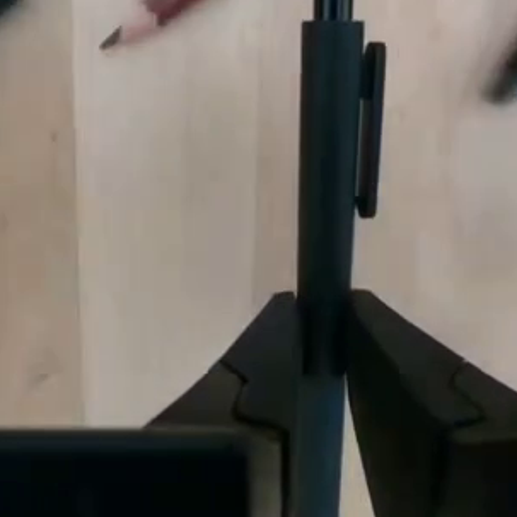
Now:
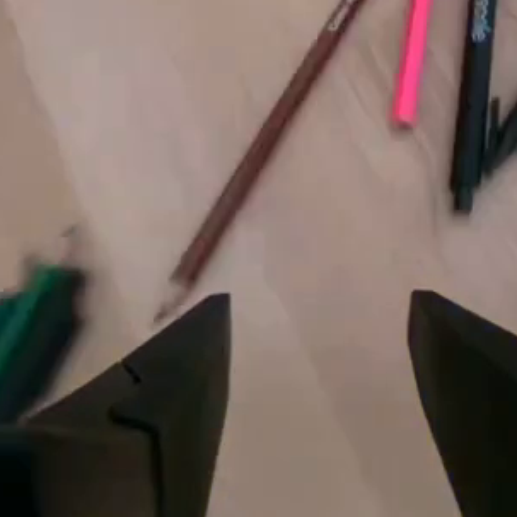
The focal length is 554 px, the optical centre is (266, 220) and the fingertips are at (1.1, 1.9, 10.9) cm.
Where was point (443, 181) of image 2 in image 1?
[498, 60]
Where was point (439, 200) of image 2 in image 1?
[481, 77]
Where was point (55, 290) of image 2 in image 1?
out of view
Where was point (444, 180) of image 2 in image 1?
[501, 59]
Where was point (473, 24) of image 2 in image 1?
out of view
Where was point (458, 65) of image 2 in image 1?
out of view
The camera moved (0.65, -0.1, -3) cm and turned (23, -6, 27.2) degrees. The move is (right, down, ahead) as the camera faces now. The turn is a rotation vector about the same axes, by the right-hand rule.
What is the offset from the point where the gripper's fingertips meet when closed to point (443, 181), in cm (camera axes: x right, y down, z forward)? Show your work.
Same point in image 1: (498, 60)
Lens distortion: small
With the camera's turn undone = (498, 60) rotated by (-23, 6, -27.2) degrees = (502, 178)
Shift in x = 502 − 443 = 59 px
Pixels from centre = 502 − 266 = 236 px
Depth = (focal length × move right − pixels from centre × move ahead) / shift = (554 × 0.65 − 236 × (-3)) / 59 = (360.1 − (-708)) / 59 = 1068.1 / 59 = 18.1 cm
Right of the camera = (x − centre x) × depth / focal length = (443 − 266) × 18.1 / 554 = 5.8 cm
Down from the camera = (y − centre y) × depth / focal length = (181 − 220) × 18.1 / 554 = -1.3 cm
From the fingertips = (right, down, depth) − fingertips = (5.8, -1.3, 18.1) − (1.1, 1.9, 10.9) = (4.7, -3.2, 7.2) cm
Would the fingertips close on that exact spot? no
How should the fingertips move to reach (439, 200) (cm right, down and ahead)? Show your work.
Same point in image 1: (481, 77)
Lens distortion: small
With the camera's turn undone = (481, 77) rotated by (-23, 6, -27.2) degrees = (497, 199)
Shift in x = 497 − 439 = 58 px
Pixels from centre = 497 − 266 = 231 px
Depth = (focal length × move right − pixels from centre × move ahead) / shift = (554 × 0.65 − 231 × (-3)) / 58 = (360.1 − (-693)) / 58 = 1053.1 / 58 = 18.2 cm
Right of the camera = (x − centre x) × depth / focal length = (439 − 266) × 18.2 / 554 = 5.7 cm
Down from the camera = (y − centre y) × depth / focal length = (200 − 220) × 18.2 / 554 = -0.7 cm
From the fingertips = (right, down, depth) − fingertips = (5.7, -0.7, 18.2) − (1.1, 1.9, 10.9) = (4.6, -2.6, 7.3) cm
Would the fingertips close on that exact spot? no
